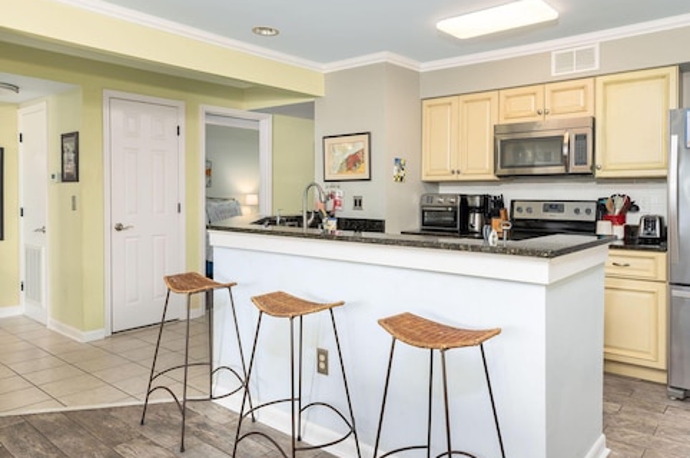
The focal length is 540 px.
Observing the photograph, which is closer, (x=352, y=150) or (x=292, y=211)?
(x=352, y=150)

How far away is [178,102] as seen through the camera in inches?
200

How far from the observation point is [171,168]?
5.09 meters

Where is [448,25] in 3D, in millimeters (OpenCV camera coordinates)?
(661, -1294, 3354)

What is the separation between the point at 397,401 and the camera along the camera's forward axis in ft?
7.56

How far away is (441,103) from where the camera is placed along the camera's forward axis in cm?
452

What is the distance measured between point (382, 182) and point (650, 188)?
2.01 meters

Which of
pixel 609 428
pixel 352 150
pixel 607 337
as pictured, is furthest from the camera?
pixel 352 150

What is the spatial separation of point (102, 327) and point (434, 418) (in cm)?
347

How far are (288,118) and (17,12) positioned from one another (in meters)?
3.25

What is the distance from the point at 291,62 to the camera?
4404 mm

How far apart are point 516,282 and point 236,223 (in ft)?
6.23

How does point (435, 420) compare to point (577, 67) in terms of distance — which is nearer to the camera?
point (435, 420)

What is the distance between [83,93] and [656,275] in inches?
176

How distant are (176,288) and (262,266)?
449mm

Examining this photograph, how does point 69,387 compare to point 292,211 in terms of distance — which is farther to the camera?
point 292,211

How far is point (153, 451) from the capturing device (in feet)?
8.63

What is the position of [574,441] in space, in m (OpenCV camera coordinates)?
(0.94, 0.87, 2.13)

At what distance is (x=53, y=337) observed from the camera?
476 cm

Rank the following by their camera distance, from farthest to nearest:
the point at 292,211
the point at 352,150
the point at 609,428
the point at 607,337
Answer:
the point at 292,211
the point at 352,150
the point at 607,337
the point at 609,428

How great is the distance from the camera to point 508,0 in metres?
3.04

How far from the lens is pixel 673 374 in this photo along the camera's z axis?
121 inches

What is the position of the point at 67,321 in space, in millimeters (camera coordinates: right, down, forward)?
(-2346, 787, 4792)
